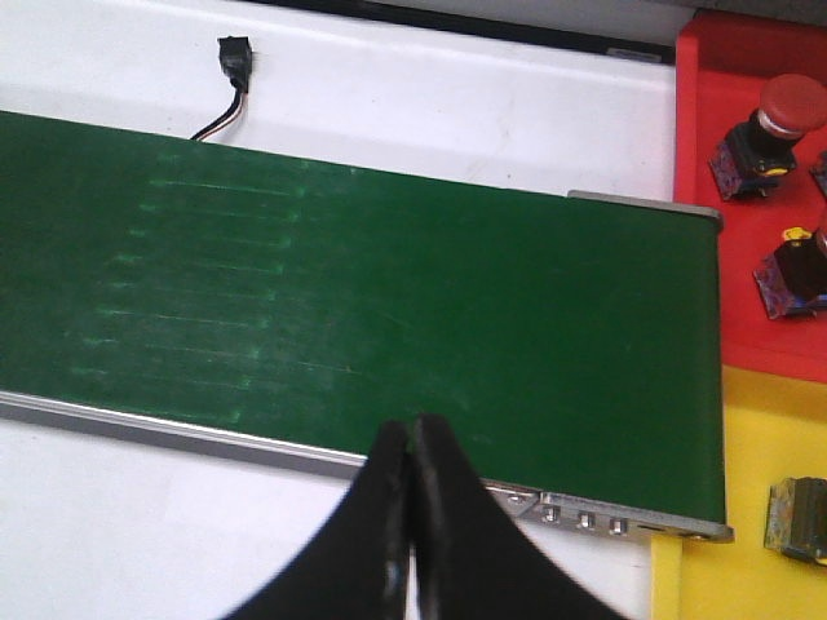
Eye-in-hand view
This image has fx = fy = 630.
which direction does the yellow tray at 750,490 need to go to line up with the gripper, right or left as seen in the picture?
Left.

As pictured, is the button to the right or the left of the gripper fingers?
Right.

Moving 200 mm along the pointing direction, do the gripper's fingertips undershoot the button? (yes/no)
No.

